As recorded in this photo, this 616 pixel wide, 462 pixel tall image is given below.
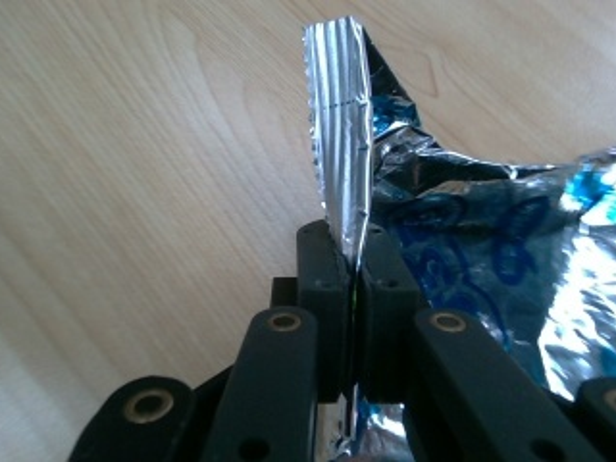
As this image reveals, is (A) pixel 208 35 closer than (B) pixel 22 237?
No

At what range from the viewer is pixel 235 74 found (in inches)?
6.33

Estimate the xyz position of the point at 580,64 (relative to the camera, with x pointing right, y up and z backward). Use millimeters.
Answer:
(107, 65, -165)

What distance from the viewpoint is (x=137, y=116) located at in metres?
0.156

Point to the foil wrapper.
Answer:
(511, 260)

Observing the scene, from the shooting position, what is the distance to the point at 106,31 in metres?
0.165

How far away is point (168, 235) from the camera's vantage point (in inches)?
5.65

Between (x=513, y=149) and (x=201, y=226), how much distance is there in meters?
0.116

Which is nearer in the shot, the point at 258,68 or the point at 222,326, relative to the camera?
the point at 222,326

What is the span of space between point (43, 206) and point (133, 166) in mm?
34

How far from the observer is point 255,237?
0.144 metres

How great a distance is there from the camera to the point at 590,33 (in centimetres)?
16.8

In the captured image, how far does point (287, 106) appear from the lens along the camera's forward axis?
157 millimetres

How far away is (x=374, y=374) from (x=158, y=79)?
5.39 inches

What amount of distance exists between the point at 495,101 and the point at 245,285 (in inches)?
4.57

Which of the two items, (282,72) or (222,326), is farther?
(282,72)

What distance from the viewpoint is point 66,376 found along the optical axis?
0.430ft

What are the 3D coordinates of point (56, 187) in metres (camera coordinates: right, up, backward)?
(-0.090, 0.016, -0.148)
